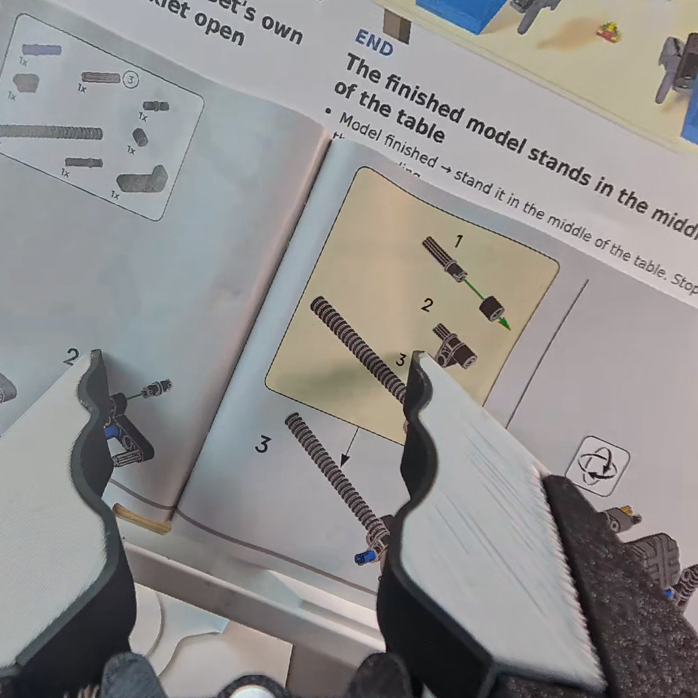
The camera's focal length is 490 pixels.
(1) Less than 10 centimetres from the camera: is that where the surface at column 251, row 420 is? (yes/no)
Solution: no
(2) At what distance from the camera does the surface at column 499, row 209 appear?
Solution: 0.159 metres
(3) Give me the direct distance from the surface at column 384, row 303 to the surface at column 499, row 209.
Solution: 0.043 metres
